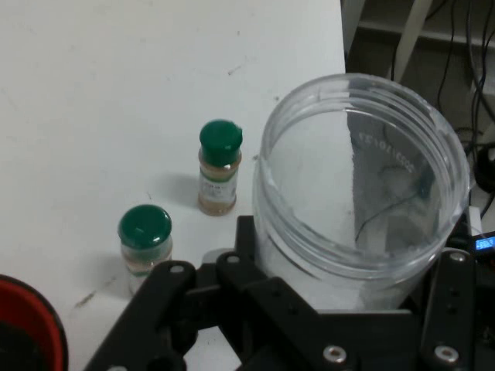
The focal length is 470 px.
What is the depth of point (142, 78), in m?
0.562
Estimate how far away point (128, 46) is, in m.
0.594
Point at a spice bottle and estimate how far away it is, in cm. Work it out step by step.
Location: (220, 137)
Opposite edges: (200, 166), (237, 168)
Size in the image = sqrt((237 - 200)^2 + (168 - 166)^2) = 37 px
Real size ≈ 3.2 cm
Depth = focal length * real size / size in the image = 470 * 3.2 / 37 = 40.6 cm
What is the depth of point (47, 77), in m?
0.550
